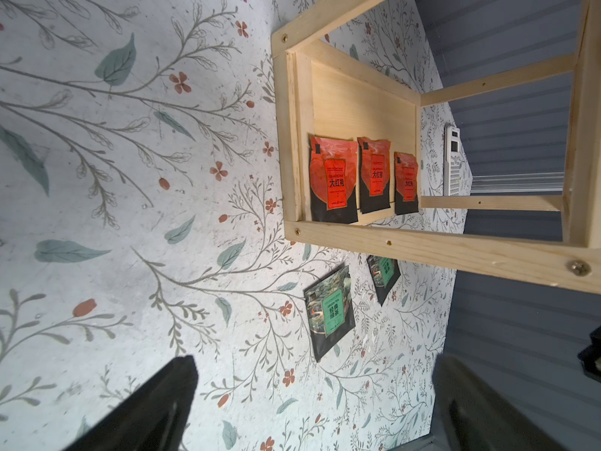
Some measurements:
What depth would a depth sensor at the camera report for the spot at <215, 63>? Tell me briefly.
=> Somewhere near 8.0 inches.
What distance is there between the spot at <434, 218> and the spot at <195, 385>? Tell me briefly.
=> Around 23.3 inches.
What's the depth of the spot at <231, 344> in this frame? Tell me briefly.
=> 8.9 inches from the camera.
